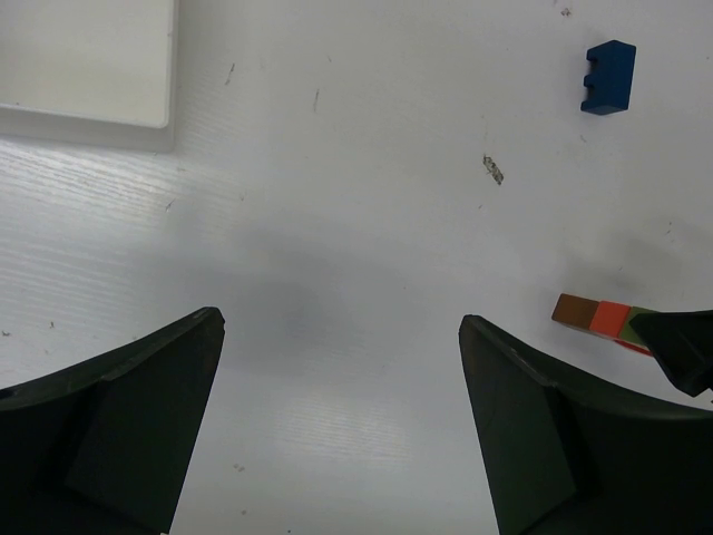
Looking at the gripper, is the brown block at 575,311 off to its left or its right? right
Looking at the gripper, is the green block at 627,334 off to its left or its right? right
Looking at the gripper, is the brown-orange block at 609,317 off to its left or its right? right
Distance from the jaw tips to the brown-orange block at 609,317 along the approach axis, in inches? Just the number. 5.1
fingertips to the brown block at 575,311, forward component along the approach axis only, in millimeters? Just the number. 160
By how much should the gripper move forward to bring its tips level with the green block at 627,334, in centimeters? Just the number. 10.8
